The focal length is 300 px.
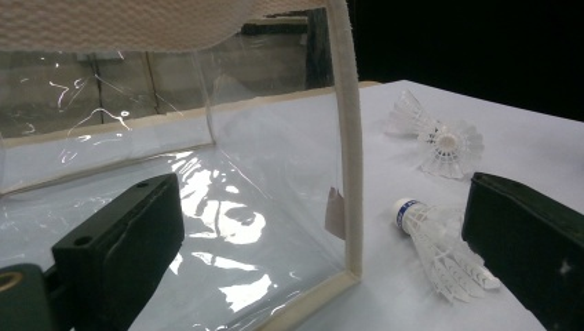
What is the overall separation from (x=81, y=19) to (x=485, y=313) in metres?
0.231

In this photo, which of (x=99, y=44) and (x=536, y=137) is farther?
(x=536, y=137)

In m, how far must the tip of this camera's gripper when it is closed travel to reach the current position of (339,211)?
0.070

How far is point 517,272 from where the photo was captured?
73mm

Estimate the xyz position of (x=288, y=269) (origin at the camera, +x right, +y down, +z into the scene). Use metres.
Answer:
(-0.002, 0.070, 0.200)

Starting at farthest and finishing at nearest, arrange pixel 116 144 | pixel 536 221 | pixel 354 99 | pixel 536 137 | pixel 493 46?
pixel 493 46 > pixel 536 137 > pixel 116 144 > pixel 354 99 > pixel 536 221

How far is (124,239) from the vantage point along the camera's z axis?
0.204 feet

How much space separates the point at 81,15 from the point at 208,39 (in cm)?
3.5

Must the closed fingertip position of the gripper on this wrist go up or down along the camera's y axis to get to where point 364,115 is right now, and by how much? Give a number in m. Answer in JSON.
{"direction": "up", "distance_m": 0.089}

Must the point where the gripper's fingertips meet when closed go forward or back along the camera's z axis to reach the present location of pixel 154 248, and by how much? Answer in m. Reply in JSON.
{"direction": "back", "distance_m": 0.040}

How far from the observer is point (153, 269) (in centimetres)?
7.2

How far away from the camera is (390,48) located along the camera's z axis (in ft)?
3.631

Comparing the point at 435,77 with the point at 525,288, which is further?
the point at 435,77

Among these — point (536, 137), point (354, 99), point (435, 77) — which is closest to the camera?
point (354, 99)

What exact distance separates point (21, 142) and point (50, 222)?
0.181 m

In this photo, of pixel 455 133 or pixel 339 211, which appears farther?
pixel 455 133

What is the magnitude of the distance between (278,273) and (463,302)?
0.115 metres

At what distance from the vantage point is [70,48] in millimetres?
76

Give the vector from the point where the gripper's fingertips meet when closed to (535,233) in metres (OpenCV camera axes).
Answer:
(0.046, 0.008, -0.045)

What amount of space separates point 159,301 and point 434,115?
476mm

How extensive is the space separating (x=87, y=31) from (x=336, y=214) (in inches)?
5.79

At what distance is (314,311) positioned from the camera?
171mm

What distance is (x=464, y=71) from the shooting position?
0.897 m

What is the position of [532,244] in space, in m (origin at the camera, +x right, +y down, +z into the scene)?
(0.056, 0.018, 0.069)

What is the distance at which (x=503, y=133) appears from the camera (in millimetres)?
431

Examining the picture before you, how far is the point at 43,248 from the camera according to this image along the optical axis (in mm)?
213

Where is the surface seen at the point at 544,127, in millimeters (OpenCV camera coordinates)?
(385, -58, 452)
